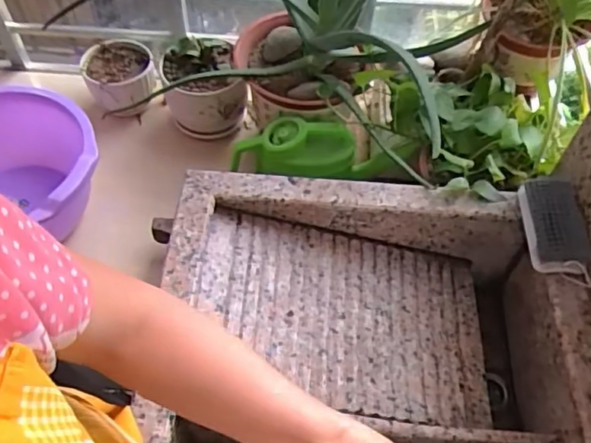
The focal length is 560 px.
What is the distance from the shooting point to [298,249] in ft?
2.64

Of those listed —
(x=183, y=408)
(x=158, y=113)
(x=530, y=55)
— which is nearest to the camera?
(x=183, y=408)

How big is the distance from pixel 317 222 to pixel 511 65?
461 mm

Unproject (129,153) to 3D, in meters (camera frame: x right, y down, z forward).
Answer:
(-0.337, -0.138, 1.144)

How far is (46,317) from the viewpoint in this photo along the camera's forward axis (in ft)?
0.99

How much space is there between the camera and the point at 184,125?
3.731ft

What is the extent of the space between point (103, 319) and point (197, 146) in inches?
31.68

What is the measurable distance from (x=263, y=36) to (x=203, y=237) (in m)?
0.49

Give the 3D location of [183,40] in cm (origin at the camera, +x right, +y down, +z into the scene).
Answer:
(-21.1, -34.3, 106.8)

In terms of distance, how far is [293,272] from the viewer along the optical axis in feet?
2.57

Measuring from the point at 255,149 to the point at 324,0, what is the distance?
26.5 cm

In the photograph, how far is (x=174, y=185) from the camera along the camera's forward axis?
1.10 m

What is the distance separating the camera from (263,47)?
1.05m

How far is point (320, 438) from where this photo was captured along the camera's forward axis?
0.44m

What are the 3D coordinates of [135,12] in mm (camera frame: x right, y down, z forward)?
(-324, -422, 1140)

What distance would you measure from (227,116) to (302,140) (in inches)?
8.71

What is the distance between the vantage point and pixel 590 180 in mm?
727

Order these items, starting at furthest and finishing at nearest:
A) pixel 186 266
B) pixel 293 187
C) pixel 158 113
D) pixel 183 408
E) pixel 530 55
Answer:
pixel 158 113, pixel 530 55, pixel 293 187, pixel 186 266, pixel 183 408

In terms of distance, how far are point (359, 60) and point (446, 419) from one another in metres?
0.59

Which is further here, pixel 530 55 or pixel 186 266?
pixel 530 55

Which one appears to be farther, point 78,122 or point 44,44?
point 44,44

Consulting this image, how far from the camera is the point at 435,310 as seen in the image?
816 millimetres

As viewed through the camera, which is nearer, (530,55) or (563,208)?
(563,208)
